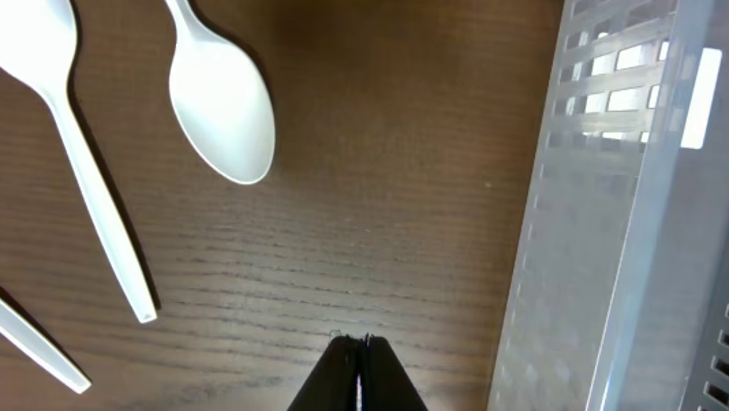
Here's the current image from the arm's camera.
Operator: Estimate depth: the surface at (403,19). Tell me briefly.
Robot: Looks like 18.9 cm.
Operator: The surface at (232,279) — depth? Tell me briefly.
Robot: Close to 19.9 cm.
Operator: In the actual world, the surface at (305,245) is how far from the surface at (690,403)? Answer in a sentence.
Robot: It's about 21.4 cm.
Operator: Work out how much farther the surface at (690,403) lies from the camera than the surface at (305,245) does. Answer in a sentence.
Robot: The surface at (690,403) is 3.0 cm farther back.
Operator: From where this photo was taken, how far away is the surface at (455,292)? Tell me briefly.
Robot: Estimated at 21.2 cm.
